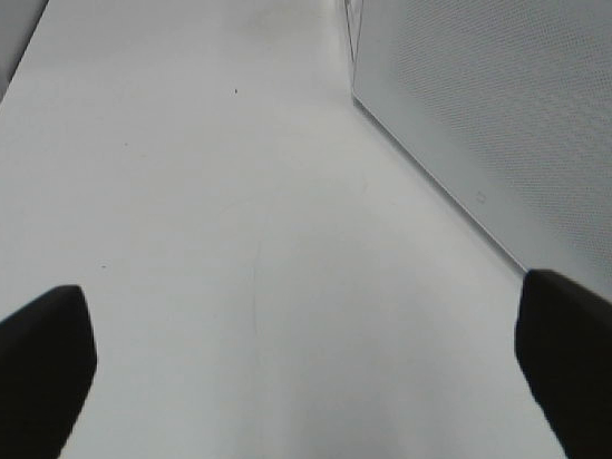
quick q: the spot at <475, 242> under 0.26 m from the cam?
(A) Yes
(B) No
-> (B) No
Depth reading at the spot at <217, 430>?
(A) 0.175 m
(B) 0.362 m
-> (B) 0.362 m
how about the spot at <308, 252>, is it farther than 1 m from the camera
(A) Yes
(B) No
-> (B) No
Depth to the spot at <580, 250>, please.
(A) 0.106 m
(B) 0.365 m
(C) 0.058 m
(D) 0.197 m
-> (B) 0.365 m
